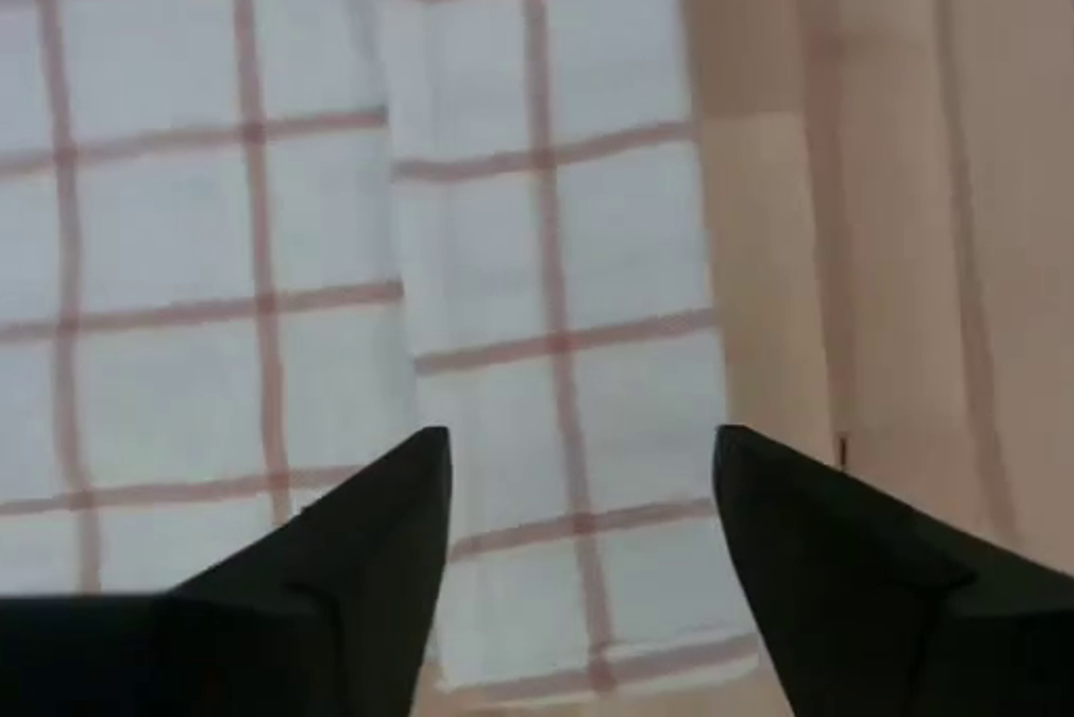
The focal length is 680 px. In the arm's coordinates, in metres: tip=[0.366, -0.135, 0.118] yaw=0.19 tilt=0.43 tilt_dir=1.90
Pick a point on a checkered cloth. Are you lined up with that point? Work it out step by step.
Checkered cloth: pixel (278, 211)
Going straight down, the gripper lands at: (585, 434)
Gap right in the picture ≈ -0.104 m
Gap up in the picture ≈ 0.075 m
Picture right, in the arm's axes = (cos(yaw), sin(yaw)) = (cos(0.19), sin(0.19)) = (0.982, 0.189)
Picture up, in the arm's axes = (-sin(yaw), cos(yaw)) = (-0.189, 0.982)
Move = gap right * picture right + gap up * picture up = -0.104 * (0.982, 0.189) + 0.075 * (-0.189, 0.982) = (-0.116, 0.054) m
Target = tip + move = (0.366, -0.135) + (-0.116, 0.054) = (0.250, -0.081) m
Distance to move = sqrt((-0.116)^2 + 0.054^2) = 0.128 m
Lined up (within 0.02 m)? 0.128 >= 0.02, so no
